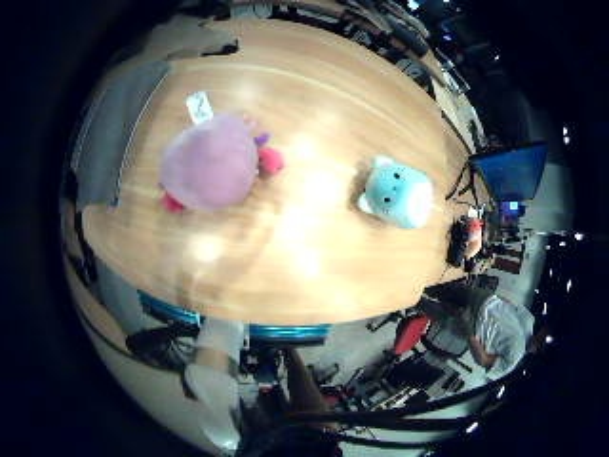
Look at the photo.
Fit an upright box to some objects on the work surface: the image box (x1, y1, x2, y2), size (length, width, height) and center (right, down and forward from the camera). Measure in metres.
light blue plush toy: [358, 156, 434, 228], [0.105, 0.091, 0.092], [0.142, -0.052, 0.203] m

